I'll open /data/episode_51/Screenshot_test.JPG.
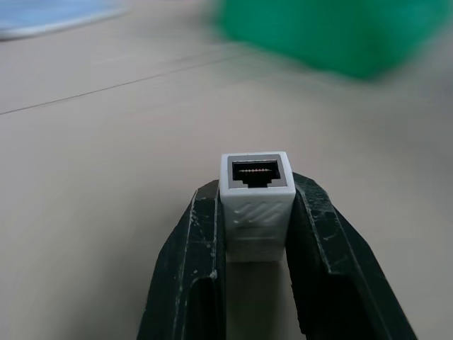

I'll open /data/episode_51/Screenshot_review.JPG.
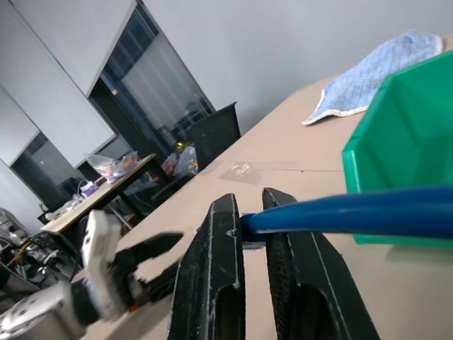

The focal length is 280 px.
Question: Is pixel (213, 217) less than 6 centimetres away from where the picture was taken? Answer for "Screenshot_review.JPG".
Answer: no

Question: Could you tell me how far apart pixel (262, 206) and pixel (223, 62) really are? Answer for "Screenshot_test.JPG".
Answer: 17.2 centimetres

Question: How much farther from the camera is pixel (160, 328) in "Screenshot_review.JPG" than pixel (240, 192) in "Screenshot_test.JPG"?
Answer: 19.2 centimetres

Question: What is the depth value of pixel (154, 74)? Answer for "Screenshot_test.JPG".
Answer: 20.7 centimetres

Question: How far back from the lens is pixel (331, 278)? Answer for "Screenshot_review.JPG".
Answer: 5.9 centimetres

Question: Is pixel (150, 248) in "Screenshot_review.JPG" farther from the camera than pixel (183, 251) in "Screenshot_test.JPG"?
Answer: yes

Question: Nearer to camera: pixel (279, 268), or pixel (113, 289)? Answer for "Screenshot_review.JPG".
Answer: pixel (279, 268)

